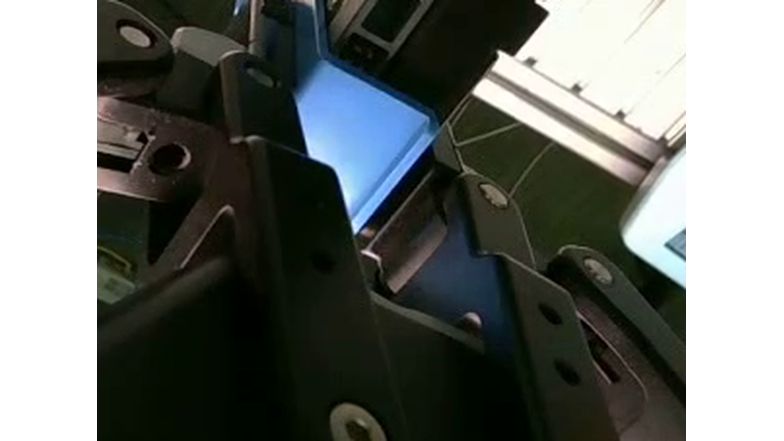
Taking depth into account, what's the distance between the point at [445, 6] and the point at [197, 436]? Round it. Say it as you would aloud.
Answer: Eight centimetres.
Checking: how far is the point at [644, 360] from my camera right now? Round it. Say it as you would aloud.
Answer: Twelve centimetres.
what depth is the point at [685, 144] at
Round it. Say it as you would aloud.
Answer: Fifty-seven centimetres.
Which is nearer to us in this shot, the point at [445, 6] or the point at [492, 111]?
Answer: The point at [445, 6].
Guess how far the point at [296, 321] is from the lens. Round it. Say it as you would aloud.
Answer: Eight centimetres.
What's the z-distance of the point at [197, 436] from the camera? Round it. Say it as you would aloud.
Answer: Seven centimetres.
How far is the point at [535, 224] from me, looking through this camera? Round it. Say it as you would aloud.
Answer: One hundred seventy-three centimetres.
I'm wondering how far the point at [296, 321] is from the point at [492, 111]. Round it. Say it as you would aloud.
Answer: One hundred forty-nine centimetres.
